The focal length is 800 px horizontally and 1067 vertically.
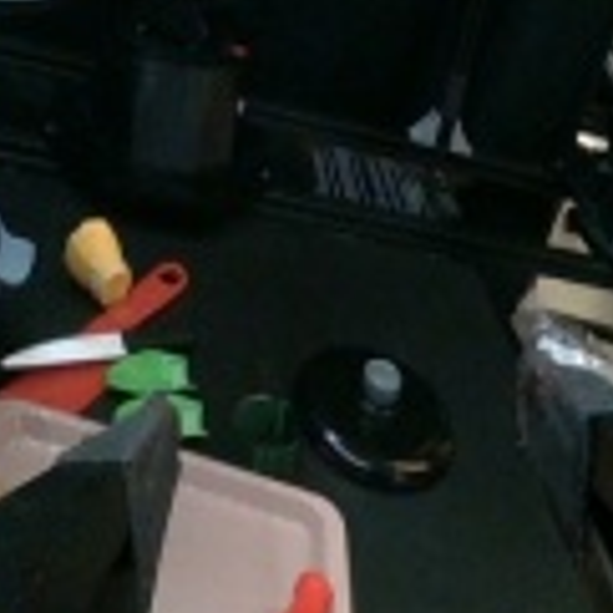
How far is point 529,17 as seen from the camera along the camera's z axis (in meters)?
0.804

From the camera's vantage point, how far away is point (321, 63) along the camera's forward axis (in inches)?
32.26

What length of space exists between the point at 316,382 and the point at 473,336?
0.179 meters

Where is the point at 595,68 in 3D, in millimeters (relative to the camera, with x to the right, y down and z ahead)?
(313, -194, 844)

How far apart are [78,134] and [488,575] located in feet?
1.390

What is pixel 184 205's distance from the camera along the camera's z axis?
2.114 feet

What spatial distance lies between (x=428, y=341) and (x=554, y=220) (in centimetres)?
31.1

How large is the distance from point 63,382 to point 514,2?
0.547 metres

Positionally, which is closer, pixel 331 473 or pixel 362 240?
pixel 331 473

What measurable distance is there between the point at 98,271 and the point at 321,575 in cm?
23.9

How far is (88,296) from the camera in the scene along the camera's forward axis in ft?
1.849

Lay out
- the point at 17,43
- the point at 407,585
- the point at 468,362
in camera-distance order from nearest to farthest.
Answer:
the point at 407,585 → the point at 468,362 → the point at 17,43

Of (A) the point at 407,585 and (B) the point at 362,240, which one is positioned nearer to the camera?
(A) the point at 407,585

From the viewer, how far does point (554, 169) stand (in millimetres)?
870

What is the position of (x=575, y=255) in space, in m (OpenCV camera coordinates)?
(0.265, -0.038, 0.773)

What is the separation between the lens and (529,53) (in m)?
0.820

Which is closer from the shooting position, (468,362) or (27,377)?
(27,377)

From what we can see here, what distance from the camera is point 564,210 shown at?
34.01 inches

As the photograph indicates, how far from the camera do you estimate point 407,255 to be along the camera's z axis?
718 mm

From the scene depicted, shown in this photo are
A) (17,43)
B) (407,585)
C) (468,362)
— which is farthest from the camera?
(17,43)

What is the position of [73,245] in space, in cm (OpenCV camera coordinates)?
(-16.2, -3.2, 55.9)

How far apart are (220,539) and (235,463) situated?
5.0 centimetres

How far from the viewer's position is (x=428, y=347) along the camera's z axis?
0.625 metres
